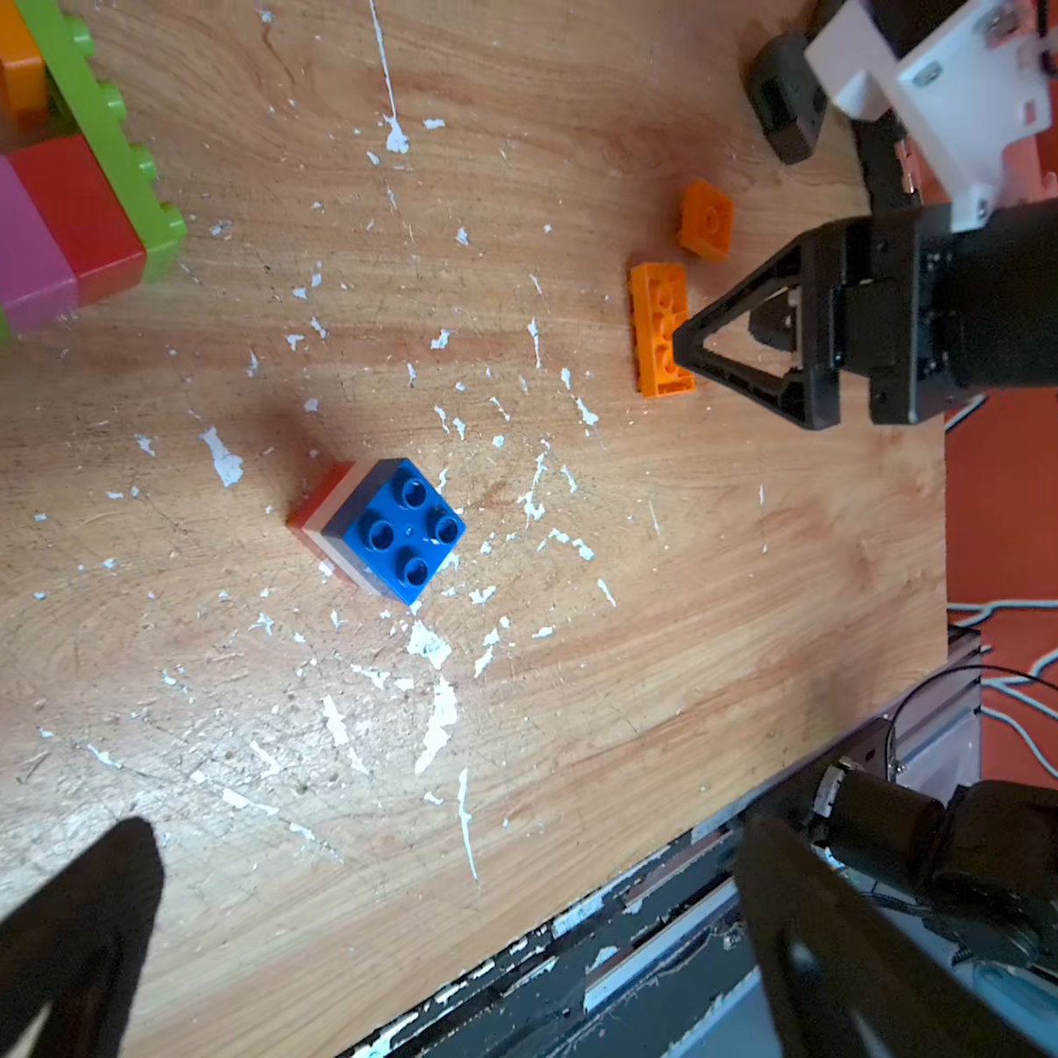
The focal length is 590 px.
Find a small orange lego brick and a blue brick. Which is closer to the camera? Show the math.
Small orange lego brick: pixel (656, 280), depth ≈ 30.8 cm
Blue brick: pixel (397, 526), depth ≈ 18.2 cm
Comparison: 18.2 < 30.8
Closer to the camera: blue brick
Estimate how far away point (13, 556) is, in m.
0.179
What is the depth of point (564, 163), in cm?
29.0
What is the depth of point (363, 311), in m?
0.236
